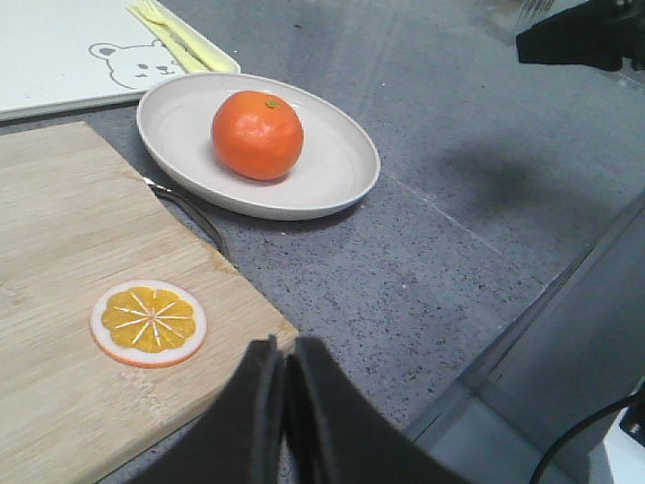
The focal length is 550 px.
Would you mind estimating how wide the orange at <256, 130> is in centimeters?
Approximately 6.9 centimeters
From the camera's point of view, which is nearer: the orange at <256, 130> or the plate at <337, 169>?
The orange
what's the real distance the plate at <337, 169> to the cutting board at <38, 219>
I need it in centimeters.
Approximately 24.7 centimeters
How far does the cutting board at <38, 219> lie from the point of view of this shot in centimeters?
Approximately 32.7 centimeters
